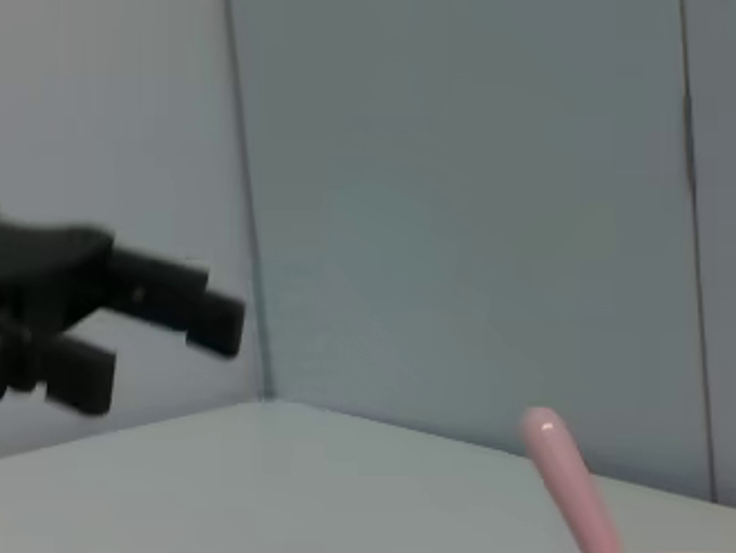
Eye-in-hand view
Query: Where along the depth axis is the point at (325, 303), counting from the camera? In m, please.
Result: about 0.94 m
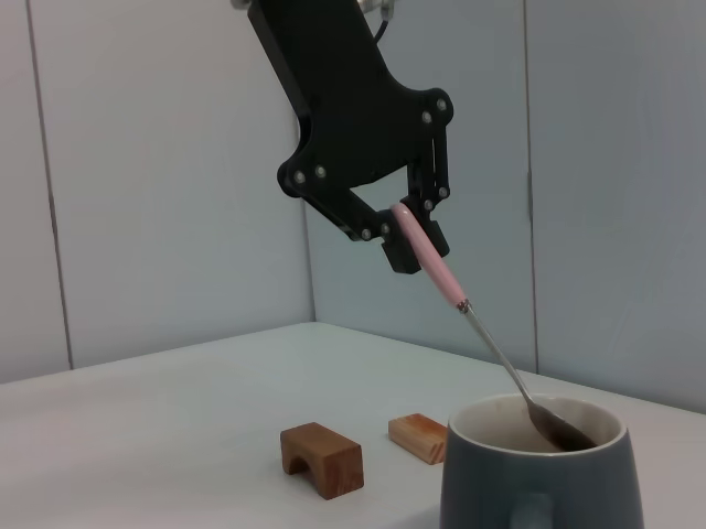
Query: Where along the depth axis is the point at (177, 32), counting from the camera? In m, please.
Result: about 0.88 m
